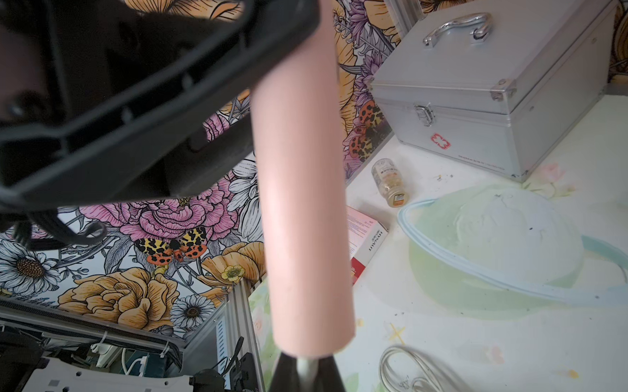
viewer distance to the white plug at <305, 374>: 6.7 cm
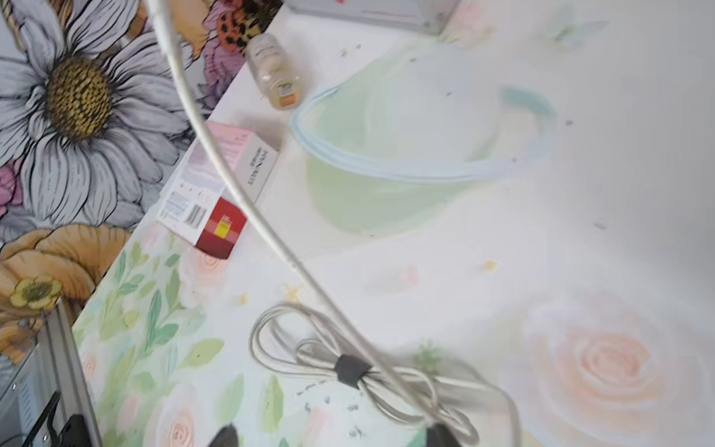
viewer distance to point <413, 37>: 40.3 cm
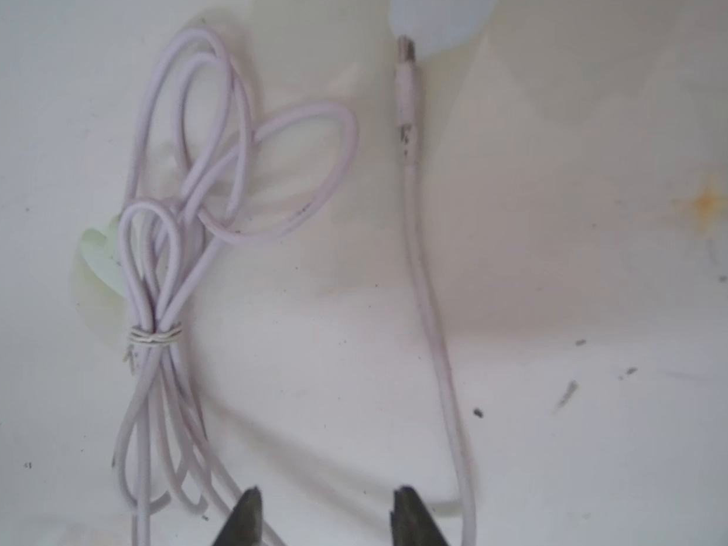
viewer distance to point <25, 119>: 17.2 cm
